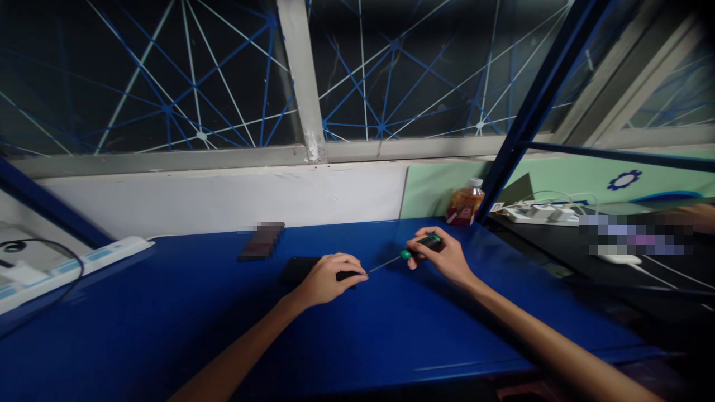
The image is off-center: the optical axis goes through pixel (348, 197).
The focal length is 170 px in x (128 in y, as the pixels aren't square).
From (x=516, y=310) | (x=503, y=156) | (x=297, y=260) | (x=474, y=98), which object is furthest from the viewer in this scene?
(x=474, y=98)

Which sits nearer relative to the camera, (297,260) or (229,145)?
(297,260)

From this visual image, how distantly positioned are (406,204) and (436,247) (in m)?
0.25

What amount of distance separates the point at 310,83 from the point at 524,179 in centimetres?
110.9

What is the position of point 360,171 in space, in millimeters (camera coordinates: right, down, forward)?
(32, -91, 454)

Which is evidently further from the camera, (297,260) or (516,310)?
(297,260)

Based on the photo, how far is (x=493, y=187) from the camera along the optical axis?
0.48m

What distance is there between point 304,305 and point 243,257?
24.0 centimetres

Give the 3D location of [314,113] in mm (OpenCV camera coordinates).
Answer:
(-82, -265, 417)

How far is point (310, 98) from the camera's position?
1.304 ft

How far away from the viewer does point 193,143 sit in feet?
1.50

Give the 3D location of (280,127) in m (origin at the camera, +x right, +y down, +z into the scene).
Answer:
(-0.176, -0.240, 0.449)

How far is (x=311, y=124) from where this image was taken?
1.413ft

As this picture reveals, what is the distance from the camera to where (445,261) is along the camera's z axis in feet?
0.88

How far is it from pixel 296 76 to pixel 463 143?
525mm

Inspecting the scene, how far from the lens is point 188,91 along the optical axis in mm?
383

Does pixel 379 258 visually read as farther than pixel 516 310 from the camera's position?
Yes

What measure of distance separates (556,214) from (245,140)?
0.89m

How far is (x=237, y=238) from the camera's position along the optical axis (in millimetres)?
417

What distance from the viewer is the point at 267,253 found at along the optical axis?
41.3 cm

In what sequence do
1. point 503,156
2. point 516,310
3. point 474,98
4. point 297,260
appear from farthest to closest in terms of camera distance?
point 474,98 > point 503,156 > point 297,260 > point 516,310

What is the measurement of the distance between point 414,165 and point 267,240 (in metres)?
0.46

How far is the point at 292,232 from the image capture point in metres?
0.55
